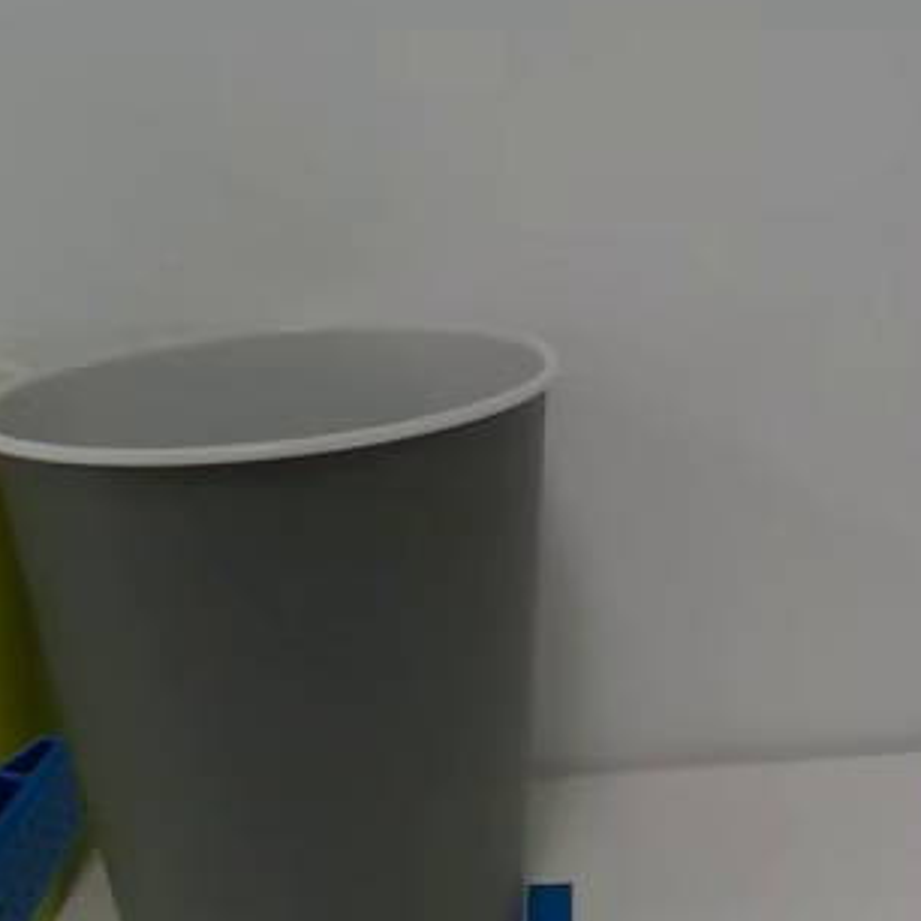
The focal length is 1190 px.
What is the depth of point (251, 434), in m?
0.518
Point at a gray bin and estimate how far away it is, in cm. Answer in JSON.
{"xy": [311, 714], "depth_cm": 37.0}
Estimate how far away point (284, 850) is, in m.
0.386
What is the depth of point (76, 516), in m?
0.346
